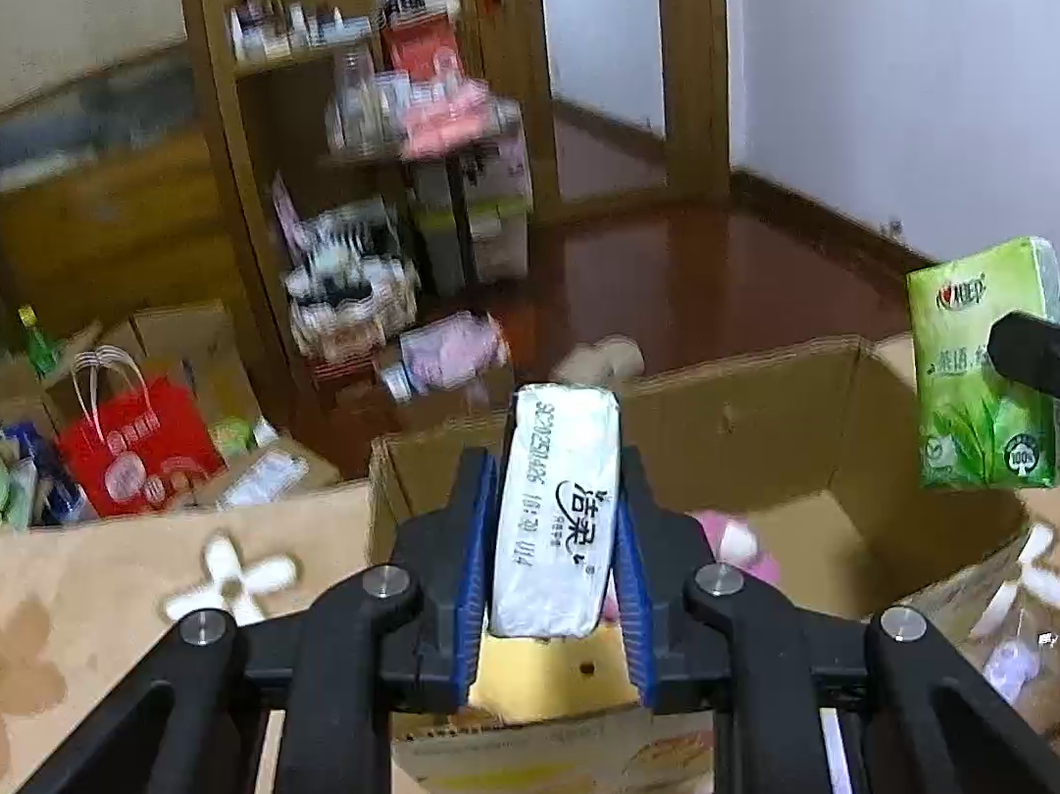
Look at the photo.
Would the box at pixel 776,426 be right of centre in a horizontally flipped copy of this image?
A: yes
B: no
B
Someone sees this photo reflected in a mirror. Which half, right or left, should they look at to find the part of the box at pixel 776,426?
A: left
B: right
A
